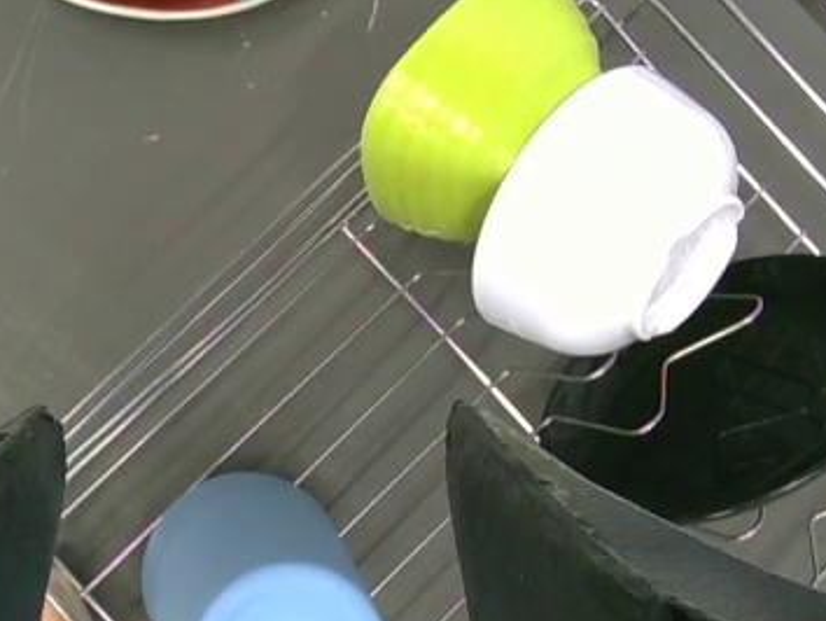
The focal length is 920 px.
(1) The white bowl at (607, 211) is the destination. Which way should the lime-green bowl at (467, 106) be pushed: left or right?
Solution: Right.
(2) Horizontally in the photo, is the path from the white bowl at (607, 211) to the black dish at (747, 351) to the right or to the left?
Solution: Right.
(3) Would advancing the gripper 30cm along its pointing direction carry the fingertips beyond the point level with the lime-green bowl at (467, 106)? Return a boolean.
Solution: True
(4) If the robot picked up the white bowl at (607, 211), which way would it have to carry it in the image to reach the black dish at (747, 351), down or up?
Solution: Down.
(5) Vertical direction only, in the image: which way is the lime-green bowl at (467, 106) from the white bowl at (607, 211), up or down?
Solution: Up.
